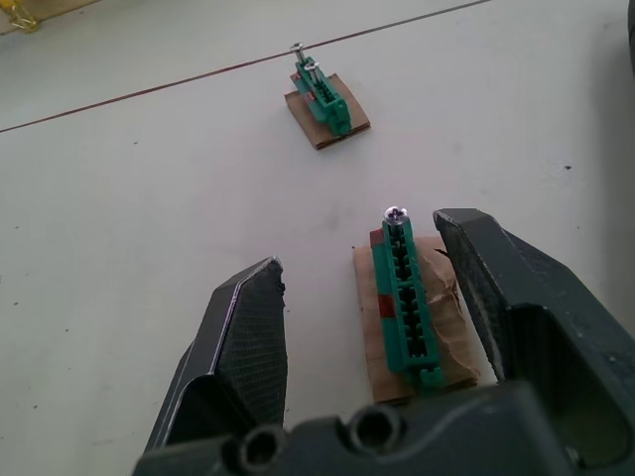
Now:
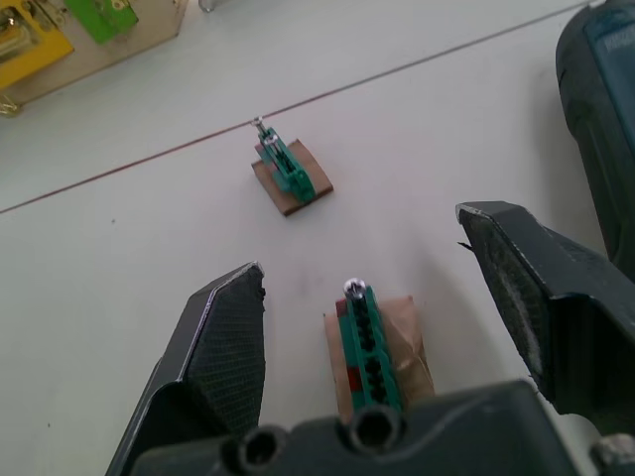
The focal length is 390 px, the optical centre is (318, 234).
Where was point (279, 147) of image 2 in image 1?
[318, 76]
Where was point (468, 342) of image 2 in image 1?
hidden
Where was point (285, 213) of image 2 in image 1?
[317, 147]
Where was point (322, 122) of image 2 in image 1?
[364, 57]
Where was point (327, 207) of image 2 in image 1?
[364, 143]
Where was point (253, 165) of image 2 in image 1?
[286, 96]
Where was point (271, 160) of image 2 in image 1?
[308, 89]
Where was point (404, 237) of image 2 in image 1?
[444, 180]
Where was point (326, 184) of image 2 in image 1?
[363, 120]
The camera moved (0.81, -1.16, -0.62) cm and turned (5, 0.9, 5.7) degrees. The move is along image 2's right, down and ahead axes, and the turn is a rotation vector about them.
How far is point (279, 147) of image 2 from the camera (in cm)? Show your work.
Match in image 1: (318, 76)
Lens distortion: small
Corrected for the turn = (318, 76) rotated by (-5, -0.9, -5.7) degrees = (298, 115)
Parallax in y = 115 - 147 = -32 px
Pixels from centre = 115 - 234 = -119 px
Depth = (focal length * move down - pixels from centre * move ahead) / parallax = (390 * (-1.16) - (-119) * (-0.62)) / (-32) = (-452.4 - 73.78) / (-32) = -526.18 / (-32) = 16.4 cm
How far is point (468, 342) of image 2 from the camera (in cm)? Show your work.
Match in image 1: hidden, so can't triangulate
Estimated depth: about 10.9 cm
